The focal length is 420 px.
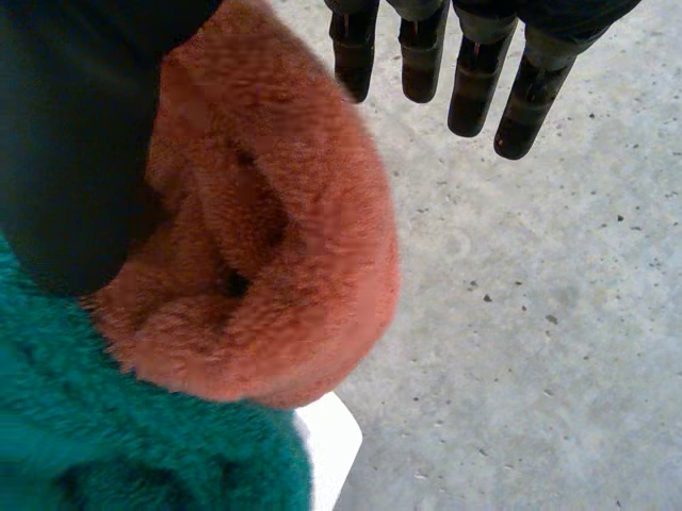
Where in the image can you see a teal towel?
[129,448]

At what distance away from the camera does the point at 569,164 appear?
0.51 metres

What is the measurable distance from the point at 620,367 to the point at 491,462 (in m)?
0.18

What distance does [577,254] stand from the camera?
19.20 inches

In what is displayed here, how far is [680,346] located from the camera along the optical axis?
453 millimetres

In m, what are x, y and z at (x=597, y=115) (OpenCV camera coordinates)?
(0.322, -0.169, 0.514)

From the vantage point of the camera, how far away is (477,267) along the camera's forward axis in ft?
1.65

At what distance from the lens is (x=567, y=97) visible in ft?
1.72

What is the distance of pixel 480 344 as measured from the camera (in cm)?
48.7

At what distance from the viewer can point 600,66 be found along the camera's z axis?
52.5 centimetres

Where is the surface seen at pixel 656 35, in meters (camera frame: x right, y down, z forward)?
(0.400, -0.271, 0.521)

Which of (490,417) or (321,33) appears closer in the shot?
(490,417)

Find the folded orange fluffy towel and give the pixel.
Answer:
[278, 245]

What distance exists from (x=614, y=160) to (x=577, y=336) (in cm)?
21.8

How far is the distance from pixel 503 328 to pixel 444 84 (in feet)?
1.06

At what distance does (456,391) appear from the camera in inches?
18.97

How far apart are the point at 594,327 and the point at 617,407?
87 mm

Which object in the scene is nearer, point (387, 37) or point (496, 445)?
point (496, 445)
